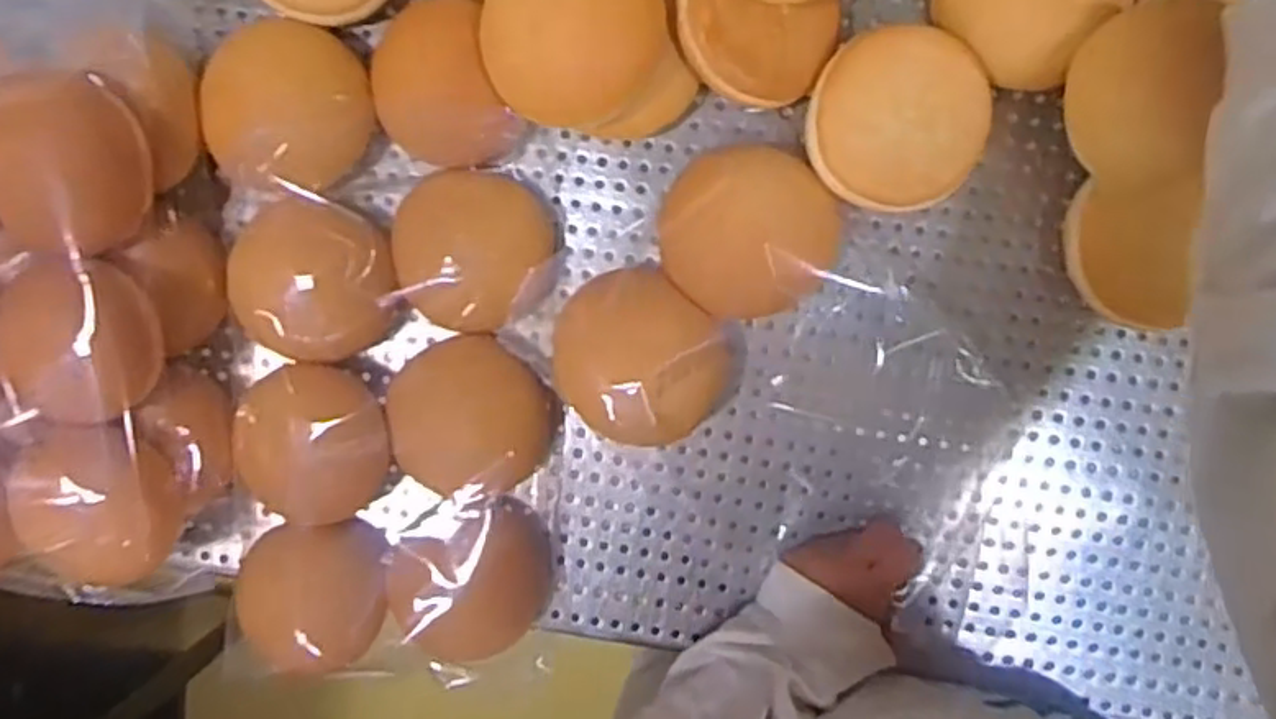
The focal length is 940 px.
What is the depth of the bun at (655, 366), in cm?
55.2
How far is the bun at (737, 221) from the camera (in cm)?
54.2
